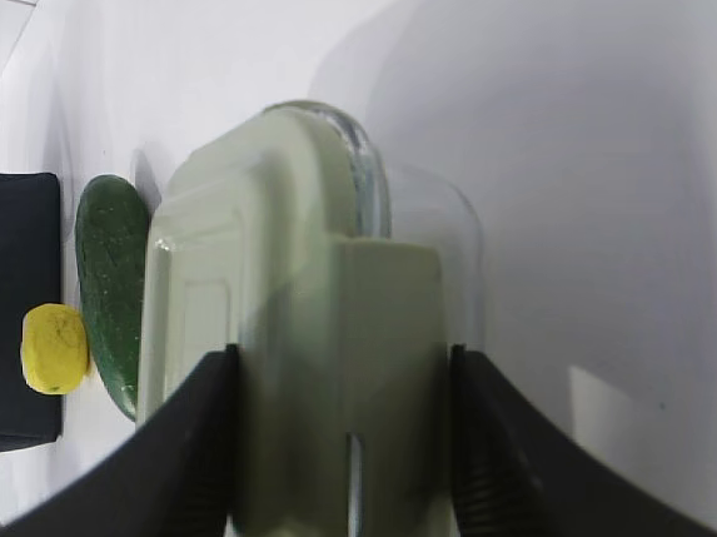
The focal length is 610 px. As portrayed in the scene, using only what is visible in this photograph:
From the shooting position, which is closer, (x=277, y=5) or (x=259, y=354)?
(x=259, y=354)

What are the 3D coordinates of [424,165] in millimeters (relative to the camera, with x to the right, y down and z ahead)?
(18, -29, 170)

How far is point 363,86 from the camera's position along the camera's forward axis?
0.633ft

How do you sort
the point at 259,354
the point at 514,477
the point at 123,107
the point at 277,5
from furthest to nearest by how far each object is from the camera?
1. the point at 123,107
2. the point at 277,5
3. the point at 259,354
4. the point at 514,477

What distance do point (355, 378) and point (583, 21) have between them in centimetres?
9.2

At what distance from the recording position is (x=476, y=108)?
0.510ft

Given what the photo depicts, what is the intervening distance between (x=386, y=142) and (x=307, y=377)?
0.102 m

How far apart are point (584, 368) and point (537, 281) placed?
0.85 inches

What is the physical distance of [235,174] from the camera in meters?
0.123

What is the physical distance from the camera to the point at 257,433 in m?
0.106

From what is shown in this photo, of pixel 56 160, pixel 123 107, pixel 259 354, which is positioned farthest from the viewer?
pixel 56 160

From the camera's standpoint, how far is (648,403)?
120mm

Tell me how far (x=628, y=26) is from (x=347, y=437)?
9.7cm

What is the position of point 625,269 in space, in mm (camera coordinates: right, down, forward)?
(53, 0, 124)

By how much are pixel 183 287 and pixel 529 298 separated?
82 millimetres

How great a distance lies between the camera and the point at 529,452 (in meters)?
0.082

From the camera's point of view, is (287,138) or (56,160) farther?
(56,160)

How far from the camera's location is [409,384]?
10.4 centimetres

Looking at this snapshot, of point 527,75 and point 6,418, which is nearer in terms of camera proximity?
point 527,75

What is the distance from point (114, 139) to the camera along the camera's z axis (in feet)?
1.362

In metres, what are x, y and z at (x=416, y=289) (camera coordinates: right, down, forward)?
(0.010, 0.004, 0.107)

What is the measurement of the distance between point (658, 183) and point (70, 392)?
18.97 inches

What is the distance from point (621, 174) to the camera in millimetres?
125
